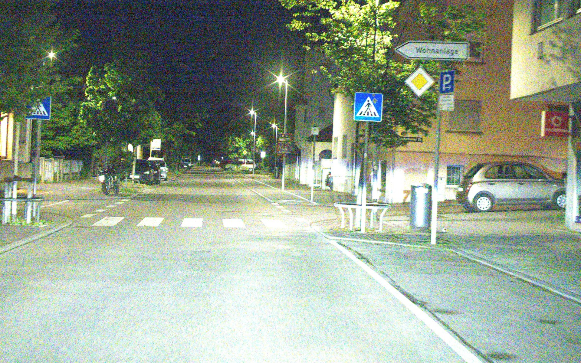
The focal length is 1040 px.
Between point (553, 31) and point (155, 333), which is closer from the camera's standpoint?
point (155, 333)

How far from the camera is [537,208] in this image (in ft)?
107

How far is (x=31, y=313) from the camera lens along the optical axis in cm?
1013

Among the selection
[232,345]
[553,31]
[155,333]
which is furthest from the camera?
[553,31]

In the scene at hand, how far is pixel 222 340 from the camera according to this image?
29.0ft

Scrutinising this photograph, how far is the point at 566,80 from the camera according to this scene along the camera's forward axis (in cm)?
2097

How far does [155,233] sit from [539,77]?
29.6 feet

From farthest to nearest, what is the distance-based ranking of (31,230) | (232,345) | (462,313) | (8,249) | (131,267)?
(31,230) → (8,249) → (131,267) → (462,313) → (232,345)

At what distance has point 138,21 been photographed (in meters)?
46.5

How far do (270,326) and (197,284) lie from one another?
3.33 m

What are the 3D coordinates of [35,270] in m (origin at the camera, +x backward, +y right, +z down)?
(-14.12, -3.45, 1.25)

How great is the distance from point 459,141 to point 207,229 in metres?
18.4

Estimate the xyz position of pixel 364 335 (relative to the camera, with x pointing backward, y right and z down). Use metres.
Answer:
(-9.26, 0.68, 1.40)

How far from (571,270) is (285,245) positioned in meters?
5.64

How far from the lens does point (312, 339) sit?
9.02m

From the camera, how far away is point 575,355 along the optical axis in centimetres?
842

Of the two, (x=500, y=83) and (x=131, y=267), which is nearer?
(x=131, y=267)

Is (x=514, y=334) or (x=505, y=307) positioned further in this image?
(x=505, y=307)

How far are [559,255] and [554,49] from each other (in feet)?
19.8

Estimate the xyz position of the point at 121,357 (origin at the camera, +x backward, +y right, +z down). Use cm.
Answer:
(-801, -129, 138)

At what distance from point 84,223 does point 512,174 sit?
1375 centimetres

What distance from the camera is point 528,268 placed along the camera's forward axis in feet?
50.5

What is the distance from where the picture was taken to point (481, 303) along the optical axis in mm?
11564
